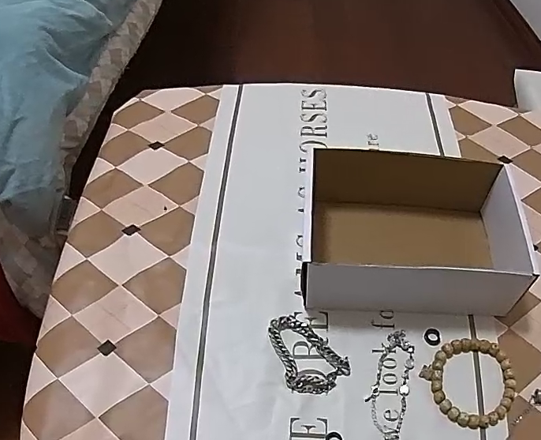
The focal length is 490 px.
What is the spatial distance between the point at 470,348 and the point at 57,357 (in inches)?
13.70

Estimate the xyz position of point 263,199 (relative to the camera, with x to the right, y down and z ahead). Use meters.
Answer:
(-0.007, -0.020, 0.468)

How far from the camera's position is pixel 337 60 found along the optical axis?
4.573 feet

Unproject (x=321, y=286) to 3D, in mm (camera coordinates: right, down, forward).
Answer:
(38, 50, 361)

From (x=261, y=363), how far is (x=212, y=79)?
3.712 feet

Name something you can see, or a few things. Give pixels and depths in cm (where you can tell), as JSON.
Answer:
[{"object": "small black ring", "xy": [432, 336]}, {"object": "silver chain bracelet", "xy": [307, 356]}, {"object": "table", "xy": [101, 374], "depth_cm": 36.3}, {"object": "thin silver necklace", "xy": [389, 386]}, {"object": "wooden bead bracelet", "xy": [471, 382]}, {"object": "empty cardboard box", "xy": [416, 232], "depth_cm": 43.5}]

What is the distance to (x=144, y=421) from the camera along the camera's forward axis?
338mm

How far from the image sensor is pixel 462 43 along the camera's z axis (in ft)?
4.876

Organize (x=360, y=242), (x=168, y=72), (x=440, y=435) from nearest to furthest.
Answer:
(x=440, y=435) → (x=360, y=242) → (x=168, y=72)

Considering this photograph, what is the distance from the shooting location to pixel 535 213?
452 mm

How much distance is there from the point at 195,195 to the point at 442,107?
31.1cm

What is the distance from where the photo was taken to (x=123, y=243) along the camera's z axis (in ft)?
1.459

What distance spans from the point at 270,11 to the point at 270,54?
0.305 metres

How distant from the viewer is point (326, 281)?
356 millimetres

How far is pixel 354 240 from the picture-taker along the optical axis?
1.414 feet

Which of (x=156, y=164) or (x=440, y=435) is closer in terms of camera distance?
(x=440, y=435)

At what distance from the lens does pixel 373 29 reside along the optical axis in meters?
1.519

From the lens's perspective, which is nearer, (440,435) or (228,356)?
(440,435)
